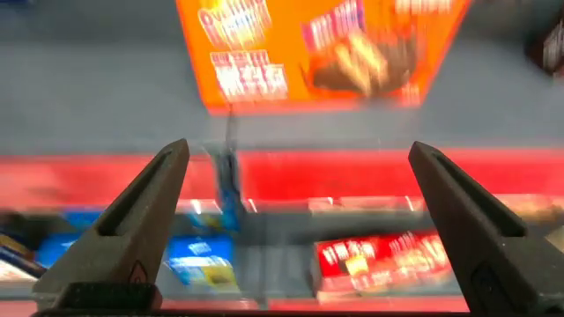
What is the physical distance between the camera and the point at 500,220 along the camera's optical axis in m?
0.081

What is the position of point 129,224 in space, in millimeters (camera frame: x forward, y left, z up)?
(82, 43, -19)

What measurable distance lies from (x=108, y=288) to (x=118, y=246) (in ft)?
0.048

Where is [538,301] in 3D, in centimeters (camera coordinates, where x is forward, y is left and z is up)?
(6.3, -5.7, -3.2)

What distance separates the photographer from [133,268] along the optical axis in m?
0.076

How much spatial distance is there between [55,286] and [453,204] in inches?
4.37

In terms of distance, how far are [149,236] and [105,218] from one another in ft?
0.043

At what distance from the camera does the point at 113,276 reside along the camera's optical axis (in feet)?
0.217

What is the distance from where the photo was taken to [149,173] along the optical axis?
98 millimetres

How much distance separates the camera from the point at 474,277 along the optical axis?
8.3 centimetres

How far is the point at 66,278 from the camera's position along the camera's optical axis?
0.065 m

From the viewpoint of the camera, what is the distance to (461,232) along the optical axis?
89 millimetres

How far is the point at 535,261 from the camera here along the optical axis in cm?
6.9

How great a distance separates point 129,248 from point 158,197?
2.1 centimetres

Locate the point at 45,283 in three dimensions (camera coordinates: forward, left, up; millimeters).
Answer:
(63, 52, -28)

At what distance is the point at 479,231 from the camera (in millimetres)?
81
